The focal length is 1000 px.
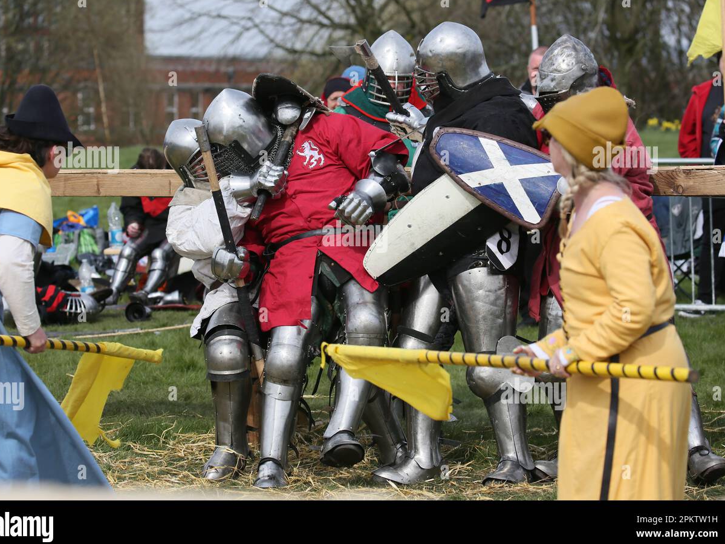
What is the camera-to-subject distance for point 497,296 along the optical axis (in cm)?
445

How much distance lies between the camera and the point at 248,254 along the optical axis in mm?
4722

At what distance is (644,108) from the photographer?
2129 cm

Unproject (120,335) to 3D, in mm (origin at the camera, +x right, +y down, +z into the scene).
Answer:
(-2066, 541, 8473)

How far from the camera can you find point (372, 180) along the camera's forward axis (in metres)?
4.58

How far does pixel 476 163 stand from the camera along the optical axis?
430 cm

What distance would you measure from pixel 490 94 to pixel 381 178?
633 mm

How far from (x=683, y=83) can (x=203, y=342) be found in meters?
18.2

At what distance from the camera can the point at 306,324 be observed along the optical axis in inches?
179

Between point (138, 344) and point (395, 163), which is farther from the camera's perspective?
point (138, 344)

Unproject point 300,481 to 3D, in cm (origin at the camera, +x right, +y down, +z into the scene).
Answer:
(-28, 96, 456)

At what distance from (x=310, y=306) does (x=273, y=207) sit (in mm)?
551

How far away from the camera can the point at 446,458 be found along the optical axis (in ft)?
16.3

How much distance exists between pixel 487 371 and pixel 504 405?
18cm

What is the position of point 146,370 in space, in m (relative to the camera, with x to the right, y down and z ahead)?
(-1.53, 0.70, 7.04)

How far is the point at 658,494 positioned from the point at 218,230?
8.21ft

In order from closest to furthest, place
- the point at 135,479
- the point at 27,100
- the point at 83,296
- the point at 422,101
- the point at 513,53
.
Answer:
1. the point at 27,100
2. the point at 135,479
3. the point at 422,101
4. the point at 83,296
5. the point at 513,53

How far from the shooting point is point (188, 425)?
18.4ft

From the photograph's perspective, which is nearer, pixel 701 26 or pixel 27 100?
pixel 27 100

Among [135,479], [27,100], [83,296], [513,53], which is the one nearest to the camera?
[27,100]

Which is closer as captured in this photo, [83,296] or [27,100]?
[27,100]
